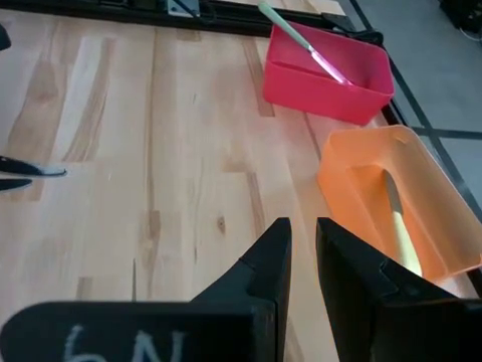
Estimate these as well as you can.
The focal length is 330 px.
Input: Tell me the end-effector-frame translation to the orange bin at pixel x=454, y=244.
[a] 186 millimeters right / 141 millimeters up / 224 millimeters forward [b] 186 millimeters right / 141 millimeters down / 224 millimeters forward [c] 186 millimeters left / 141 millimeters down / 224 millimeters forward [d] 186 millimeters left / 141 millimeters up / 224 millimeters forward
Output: [b] 186 millimeters right / 141 millimeters down / 224 millimeters forward
